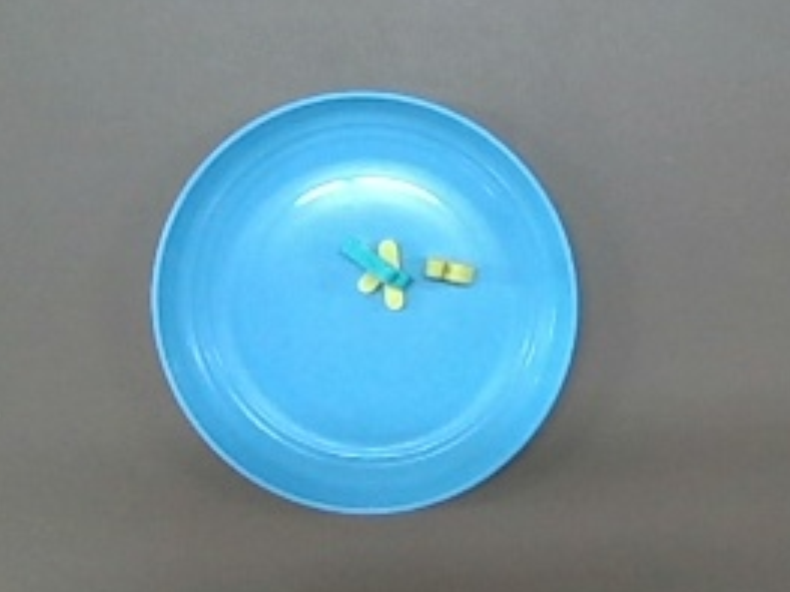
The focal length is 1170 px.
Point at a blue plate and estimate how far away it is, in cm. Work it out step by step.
Location: (352, 404)
Edges: (154, 303), (575, 303)
Apparent size = 575 - 154 = 421 px
Actual size: about 19.6 cm
Distance from the camera = focal length * actual size / apparent size = 1170 * 19.6 / 421 = 54.5 cm
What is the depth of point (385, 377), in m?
0.562
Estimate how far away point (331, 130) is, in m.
0.541
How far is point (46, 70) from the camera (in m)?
0.551
